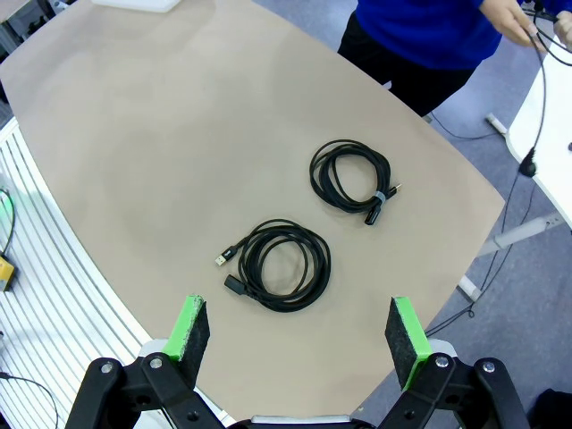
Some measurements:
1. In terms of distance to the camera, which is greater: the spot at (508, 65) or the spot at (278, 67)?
Checking the spot at (508, 65) against the spot at (278, 67), the farther from the camera turns out to be the spot at (508, 65).
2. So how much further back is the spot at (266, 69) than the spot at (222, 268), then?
Seen from the camera, the spot at (266, 69) lies further off than the spot at (222, 268) by about 0.106 metres.
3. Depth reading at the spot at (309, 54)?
The distance between the lens and the spot at (309, 54) is 0.594 metres.
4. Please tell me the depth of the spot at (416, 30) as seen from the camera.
Seen from the camera, the spot at (416, 30) lies at a depth of 0.571 metres.
